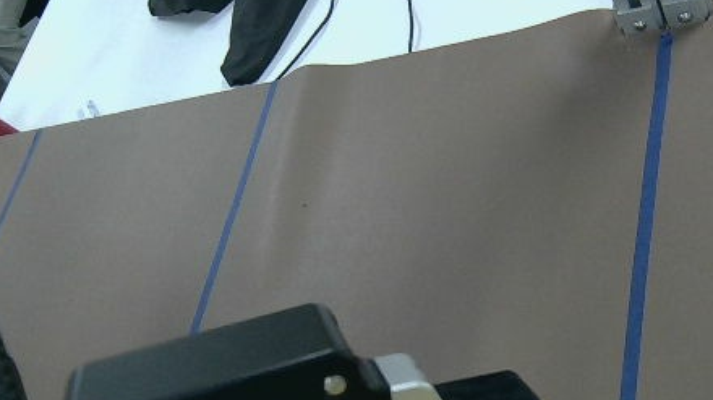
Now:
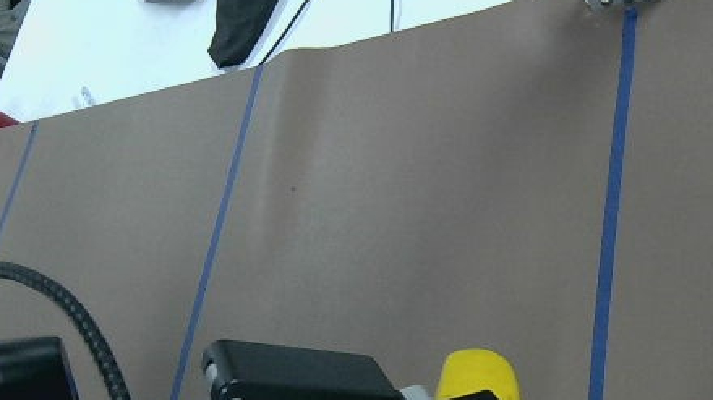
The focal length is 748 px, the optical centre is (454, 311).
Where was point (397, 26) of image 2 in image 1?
[417, 48]
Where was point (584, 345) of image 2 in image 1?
[612, 378]
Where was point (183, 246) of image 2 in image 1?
[185, 261]
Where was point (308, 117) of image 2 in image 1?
[323, 134]
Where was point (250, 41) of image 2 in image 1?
[264, 60]
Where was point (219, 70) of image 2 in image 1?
[231, 87]
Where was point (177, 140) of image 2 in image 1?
[184, 153]
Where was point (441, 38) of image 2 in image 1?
[466, 58]
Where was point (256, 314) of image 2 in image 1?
hidden
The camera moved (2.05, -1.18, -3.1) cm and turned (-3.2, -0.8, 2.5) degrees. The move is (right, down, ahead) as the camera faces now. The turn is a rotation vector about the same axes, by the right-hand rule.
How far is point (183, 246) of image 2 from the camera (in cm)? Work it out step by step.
In image 1: (185, 261)
Lens distortion: small
With the camera's turn undone = (185, 261) rotated by (3.2, 0.8, -2.5) degrees = (193, 231)
Disparity in y = 231 - 246 = -15 px
Pixels from centre = 231 - 311 = -80 px
Depth = (focal length · move down - pixels from centre · move ahead) / disparity = (748 · (-1.18) - (-80) · (-3.1)) / (-15) = (-882.64 - 248) / (-15) = -1130.64 / (-15) = 75.4 cm
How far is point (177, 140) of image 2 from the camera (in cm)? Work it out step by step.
In image 1: (184, 153)
Lens distortion: small
With the camera's turn undone = (184, 153) rotated by (3.2, 0.8, -2.5) degrees = (185, 122)
Disparity in y = 122 - 140 = -18 px
Pixels from centre = 122 - 311 = -189 px
Depth = (focal length · move down - pixels from centre · move ahead) / disparity = (748 · (-1.18) - (-189) · (-3.1)) / (-18) = (-882.64 - 585.9) / (-18) = -1468.54 / (-18) = 81.6 cm
